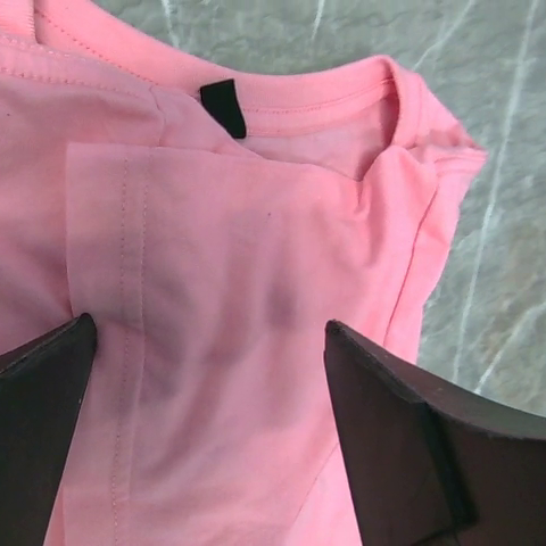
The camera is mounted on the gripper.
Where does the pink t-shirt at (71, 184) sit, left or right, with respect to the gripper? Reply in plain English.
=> Left, as far as I can tell.
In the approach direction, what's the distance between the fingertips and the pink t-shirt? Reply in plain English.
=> 27 mm.
